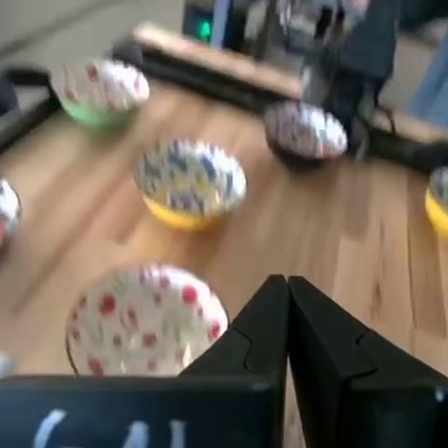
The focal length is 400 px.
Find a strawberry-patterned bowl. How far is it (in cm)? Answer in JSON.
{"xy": [101, 87], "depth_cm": 55.9}
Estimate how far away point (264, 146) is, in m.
0.607
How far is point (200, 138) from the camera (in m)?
0.582
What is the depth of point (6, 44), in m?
2.278
